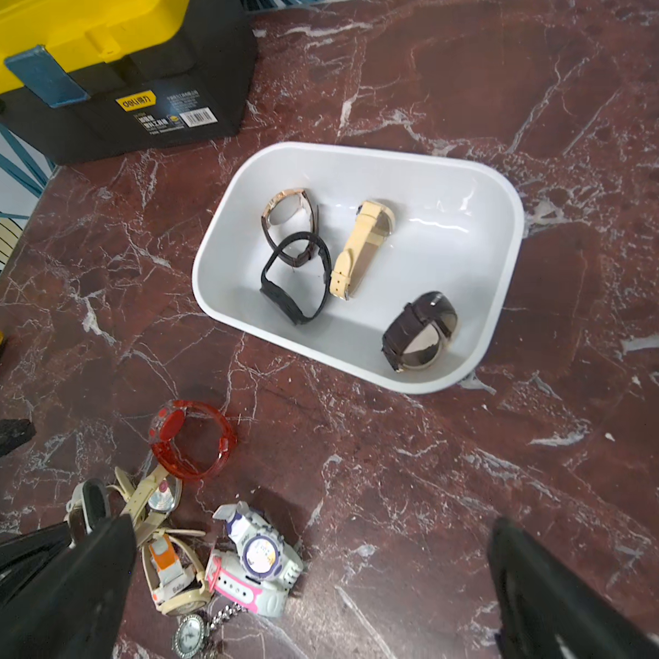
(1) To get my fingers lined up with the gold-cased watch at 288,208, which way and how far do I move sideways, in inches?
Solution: 0.7 in to the left
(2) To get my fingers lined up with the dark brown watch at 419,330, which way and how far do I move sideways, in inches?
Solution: 3.0 in to the right
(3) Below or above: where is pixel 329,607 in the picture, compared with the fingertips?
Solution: below
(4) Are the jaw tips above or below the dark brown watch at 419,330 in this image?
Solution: below
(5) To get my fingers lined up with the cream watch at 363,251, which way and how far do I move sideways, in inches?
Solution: 2.0 in to the right
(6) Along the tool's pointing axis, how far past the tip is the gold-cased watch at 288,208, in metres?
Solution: 0.317 m
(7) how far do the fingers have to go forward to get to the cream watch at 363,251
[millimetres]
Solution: 262 mm
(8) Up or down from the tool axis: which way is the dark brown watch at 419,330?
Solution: down
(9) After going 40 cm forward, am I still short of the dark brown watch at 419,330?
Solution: no
